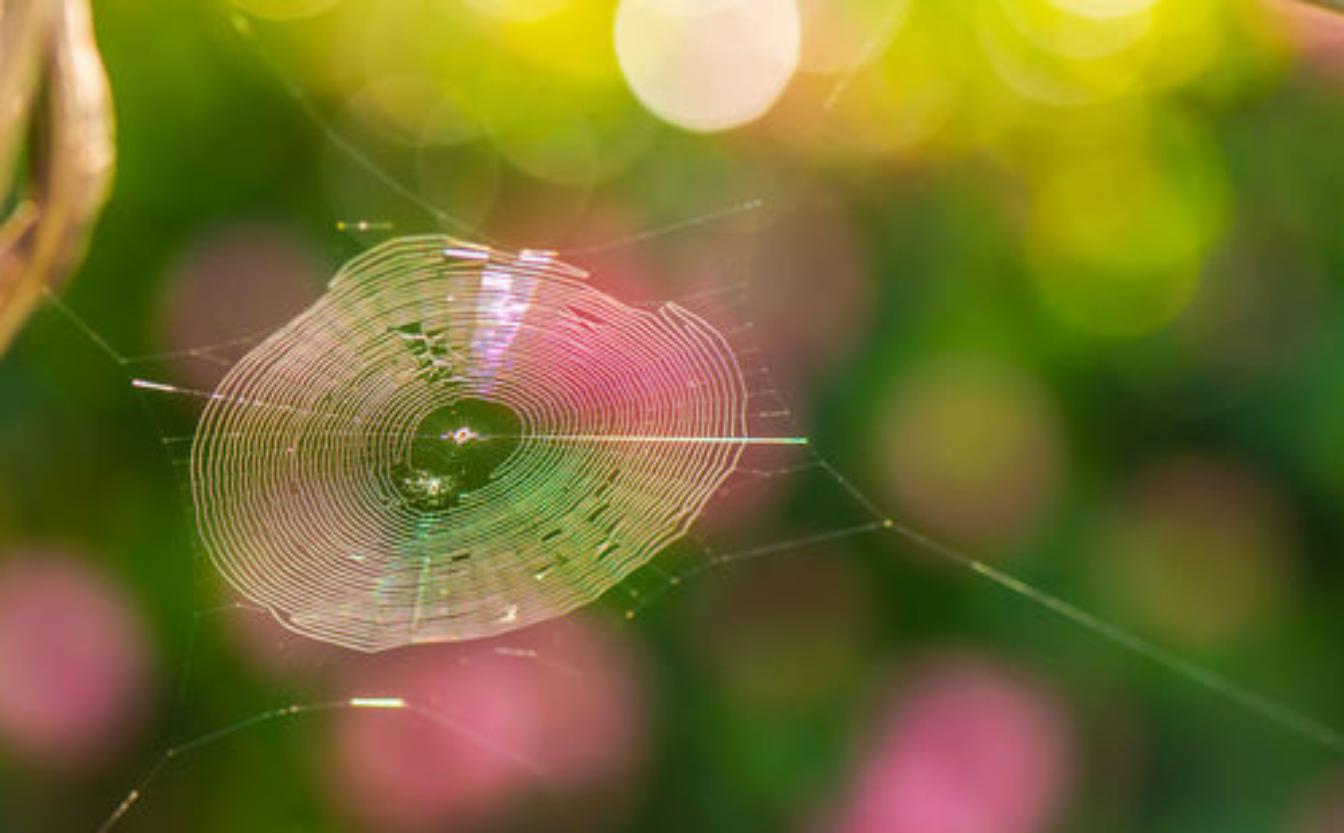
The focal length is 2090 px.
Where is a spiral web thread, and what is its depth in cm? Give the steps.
Location: (434, 528)
Edges: (197, 506), (745, 388)
Size in pixels = √((745 − 197)² + (506 − 388)²) = 561 px
Actual size ≈ 17.0 cm
Distance = focal length × actual size ÷ size in pixels = 2090 × 17.0 ÷ 561 = 63.3 cm
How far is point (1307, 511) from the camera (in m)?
0.58
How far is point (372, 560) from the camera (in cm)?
64.4
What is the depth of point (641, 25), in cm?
57.2
